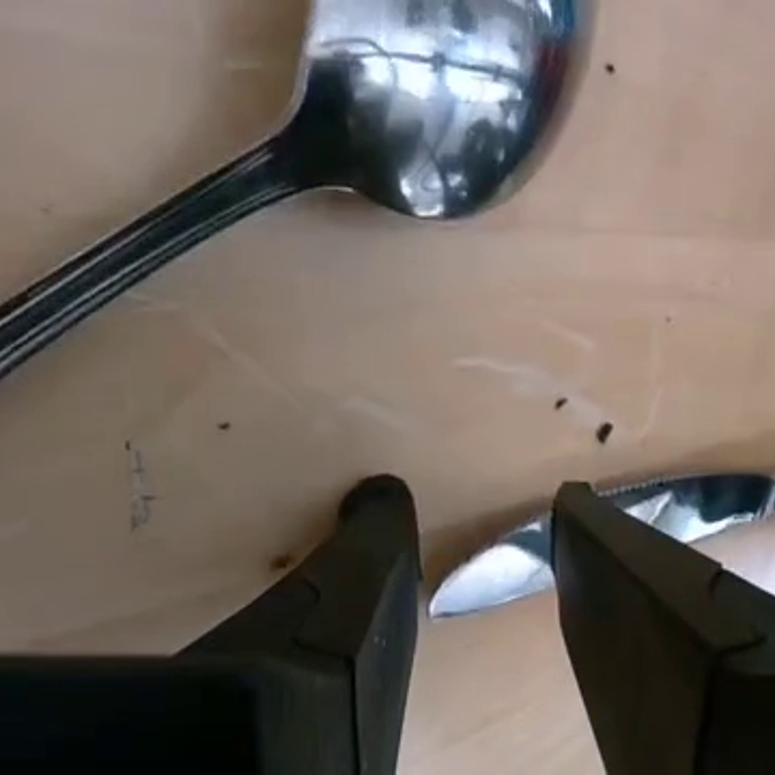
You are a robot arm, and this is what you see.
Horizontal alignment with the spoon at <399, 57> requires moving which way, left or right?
left
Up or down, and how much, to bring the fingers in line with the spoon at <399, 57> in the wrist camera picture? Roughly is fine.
up 65 millimetres
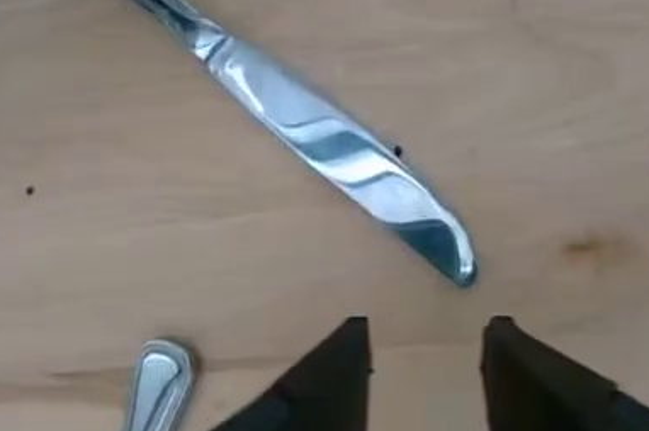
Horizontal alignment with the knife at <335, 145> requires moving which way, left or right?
left
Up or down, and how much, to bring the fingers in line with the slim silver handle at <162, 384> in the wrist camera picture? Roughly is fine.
down 53 millimetres
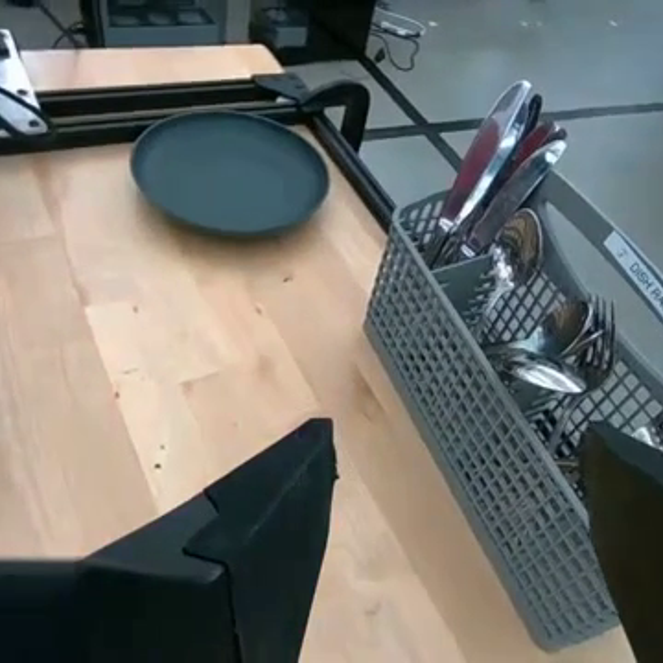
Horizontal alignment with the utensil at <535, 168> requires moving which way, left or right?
right
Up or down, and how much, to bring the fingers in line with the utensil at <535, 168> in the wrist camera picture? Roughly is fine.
up 17 millimetres
